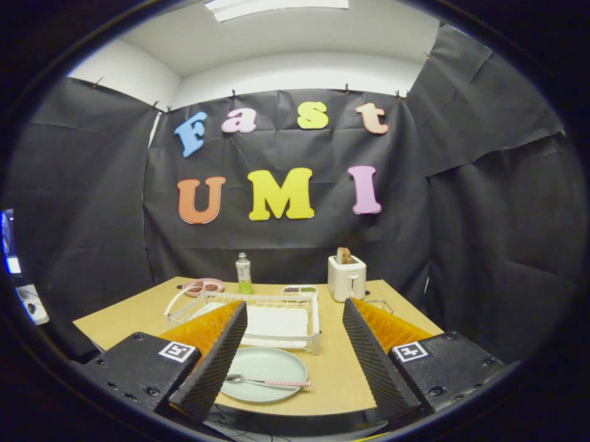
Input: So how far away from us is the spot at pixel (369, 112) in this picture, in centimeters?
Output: About 99.4 cm from the camera.
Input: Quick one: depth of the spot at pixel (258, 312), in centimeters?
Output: That's 57.0 cm.
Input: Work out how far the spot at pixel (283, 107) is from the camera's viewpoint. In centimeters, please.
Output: The spot at pixel (283, 107) sits about 102.7 cm away.
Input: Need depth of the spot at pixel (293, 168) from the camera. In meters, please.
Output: About 1.021 m.
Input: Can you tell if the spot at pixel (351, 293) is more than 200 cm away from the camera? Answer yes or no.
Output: no
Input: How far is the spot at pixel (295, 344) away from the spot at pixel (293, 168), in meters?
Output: I'd say 0.915 m.
